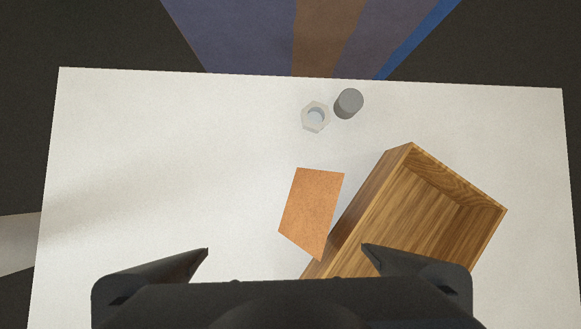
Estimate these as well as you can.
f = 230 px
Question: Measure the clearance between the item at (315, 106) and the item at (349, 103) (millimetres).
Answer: Around 12 mm.

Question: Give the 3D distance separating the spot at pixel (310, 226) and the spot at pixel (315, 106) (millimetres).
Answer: Around 164 mm.

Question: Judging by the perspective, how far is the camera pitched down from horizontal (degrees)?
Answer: Around 84 deg.

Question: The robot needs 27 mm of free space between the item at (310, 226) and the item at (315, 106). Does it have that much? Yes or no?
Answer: Yes.

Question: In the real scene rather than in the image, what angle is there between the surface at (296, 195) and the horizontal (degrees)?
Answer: Around 63 deg.

